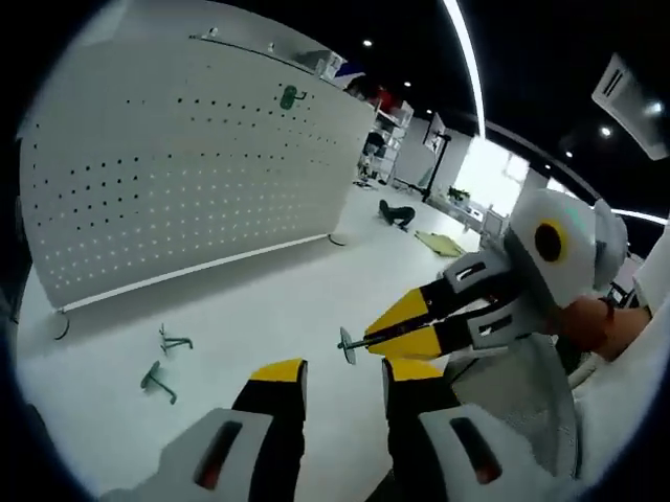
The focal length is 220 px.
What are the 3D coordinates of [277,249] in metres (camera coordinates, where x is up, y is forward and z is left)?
(0.015, 0.488, 0.142)

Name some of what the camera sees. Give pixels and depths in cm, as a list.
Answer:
- green hook assembly (348, 344): 14.2 cm
- white pegboard mounting plate (178, 166): 22.8 cm
- white table (284, 303): 35.3 cm

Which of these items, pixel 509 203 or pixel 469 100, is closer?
pixel 469 100

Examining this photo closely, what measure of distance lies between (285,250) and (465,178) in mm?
5434

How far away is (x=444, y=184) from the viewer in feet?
15.720

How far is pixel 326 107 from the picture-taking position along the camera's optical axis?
362mm

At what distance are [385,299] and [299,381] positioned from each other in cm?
38.4

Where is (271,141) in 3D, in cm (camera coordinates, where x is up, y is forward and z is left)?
(19.4, 32.7, 11.7)

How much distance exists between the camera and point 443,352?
11.7cm

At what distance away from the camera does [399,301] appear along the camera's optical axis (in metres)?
0.147

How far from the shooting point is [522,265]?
11.8 cm

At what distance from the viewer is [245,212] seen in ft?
1.216

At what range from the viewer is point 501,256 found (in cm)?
13.6

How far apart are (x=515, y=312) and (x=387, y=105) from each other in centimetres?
517.2

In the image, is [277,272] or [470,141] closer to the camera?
[277,272]

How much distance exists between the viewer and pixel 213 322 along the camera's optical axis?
268 mm

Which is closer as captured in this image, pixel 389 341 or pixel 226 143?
pixel 389 341

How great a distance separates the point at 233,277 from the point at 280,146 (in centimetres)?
24.6
